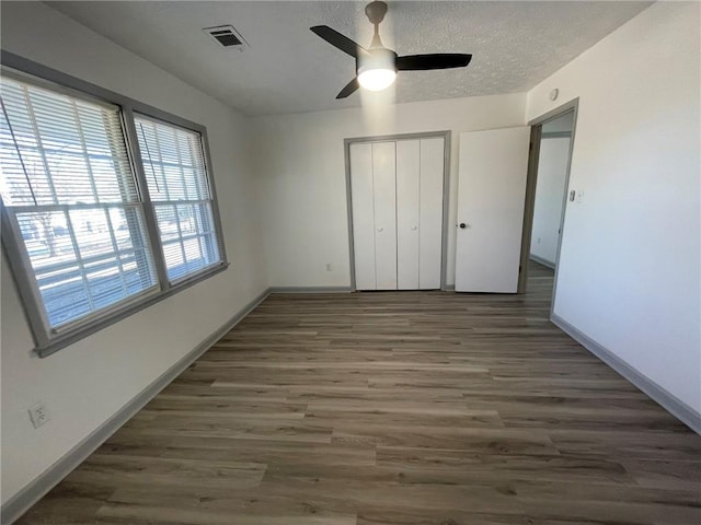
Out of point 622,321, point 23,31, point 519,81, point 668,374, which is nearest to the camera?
point 23,31

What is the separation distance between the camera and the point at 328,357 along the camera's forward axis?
2510 millimetres

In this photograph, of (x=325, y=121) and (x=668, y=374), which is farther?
(x=325, y=121)

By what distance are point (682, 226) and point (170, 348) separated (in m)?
3.62

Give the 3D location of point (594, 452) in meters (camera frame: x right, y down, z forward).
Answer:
(1.31, 1.02, 1.50)

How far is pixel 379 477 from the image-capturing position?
1.41 meters

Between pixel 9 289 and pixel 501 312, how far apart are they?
3914mm

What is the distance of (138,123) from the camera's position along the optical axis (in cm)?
213

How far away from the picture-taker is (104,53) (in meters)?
1.83

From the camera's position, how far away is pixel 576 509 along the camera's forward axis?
4.06 feet

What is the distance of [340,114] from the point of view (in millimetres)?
3611

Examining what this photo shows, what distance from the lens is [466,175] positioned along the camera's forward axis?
3.51 meters

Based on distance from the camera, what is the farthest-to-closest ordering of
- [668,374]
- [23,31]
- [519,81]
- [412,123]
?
1. [412,123]
2. [519,81]
3. [668,374]
4. [23,31]

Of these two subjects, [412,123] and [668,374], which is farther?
[412,123]

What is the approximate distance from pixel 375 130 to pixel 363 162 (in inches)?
16.4

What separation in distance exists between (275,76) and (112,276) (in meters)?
2.11

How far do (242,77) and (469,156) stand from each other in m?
2.65

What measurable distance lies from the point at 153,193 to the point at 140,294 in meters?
0.82

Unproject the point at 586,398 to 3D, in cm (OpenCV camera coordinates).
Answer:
(160, 92, 188)

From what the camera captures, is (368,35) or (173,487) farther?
(368,35)

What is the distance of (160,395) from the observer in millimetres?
2121

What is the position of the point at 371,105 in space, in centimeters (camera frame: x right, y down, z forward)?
(27, -198, 350)

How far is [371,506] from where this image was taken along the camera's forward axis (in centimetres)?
128
